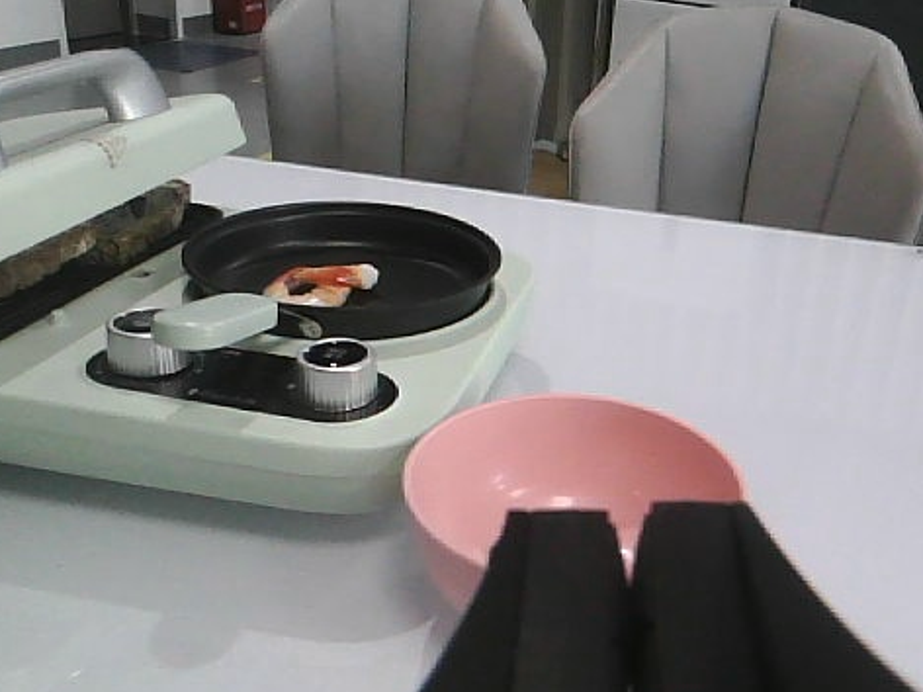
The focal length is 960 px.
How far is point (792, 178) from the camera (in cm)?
132.0
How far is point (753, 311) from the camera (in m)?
0.715
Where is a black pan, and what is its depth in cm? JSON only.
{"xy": [437, 260], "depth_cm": 57.9}
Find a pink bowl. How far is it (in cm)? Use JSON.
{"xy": [530, 452], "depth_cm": 41.6}
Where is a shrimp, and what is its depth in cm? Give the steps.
Pixel: (319, 286)
Edge pixels: (264, 288), (374, 284)
Size in pixels = sqrt((374 - 264)^2 + (288 - 284)^2) = 110 px
Real size: about 5.5 cm
Depth = focal length * real size / size in pixels = 960 * 5.5 / 110 = 48.0 cm
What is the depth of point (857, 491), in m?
0.502
